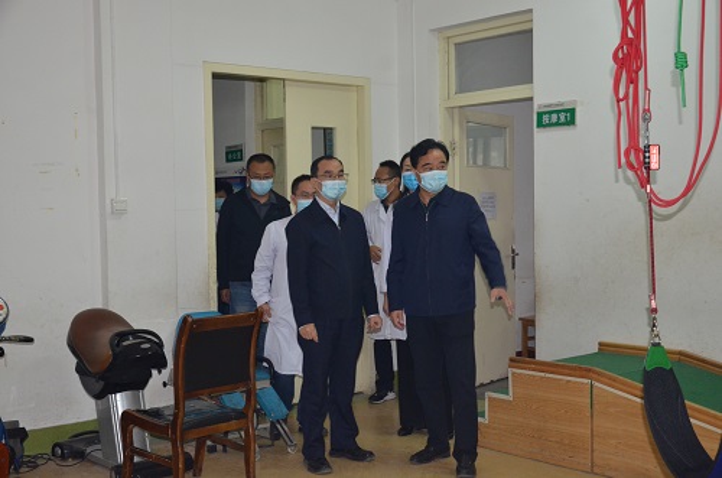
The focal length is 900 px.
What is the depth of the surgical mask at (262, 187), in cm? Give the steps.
Edge pixels: (249, 186), (272, 186)
True span ≈ 14.8 cm
Apparent span = 272 - 249 = 23 px
Distance from the camera = focal length × true span / apparent span = 900 × 14.8 / 23 = 579.1 cm
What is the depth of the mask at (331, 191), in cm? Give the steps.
Edge pixels: (320, 190), (346, 190)
True span ≈ 13.9 cm
Apparent span = 346 - 320 = 26 px
Distance from the camera = focal length × true span / apparent span = 900 × 13.9 / 26 = 481.2 cm
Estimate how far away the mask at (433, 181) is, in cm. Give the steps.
Edge pixels: (419, 181), (447, 181)
True span ≈ 14.9 cm
Apparent span = 447 - 419 = 28 px
Distance from the camera = focal length × true span / apparent span = 900 × 14.9 / 28 = 478.9 cm
